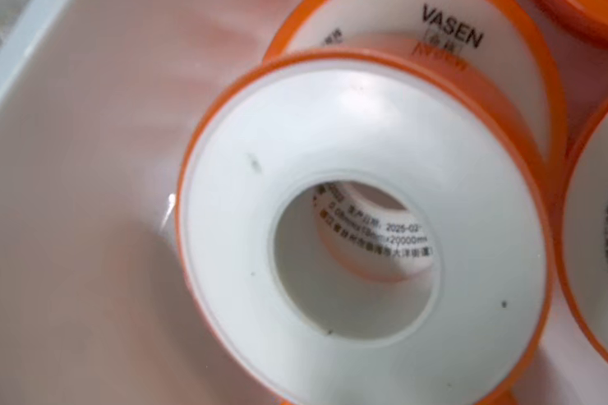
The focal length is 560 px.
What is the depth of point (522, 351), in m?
0.098
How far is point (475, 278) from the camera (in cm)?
9.5
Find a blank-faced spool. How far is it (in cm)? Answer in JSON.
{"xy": [388, 127], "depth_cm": 9.1}
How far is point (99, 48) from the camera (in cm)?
11.0
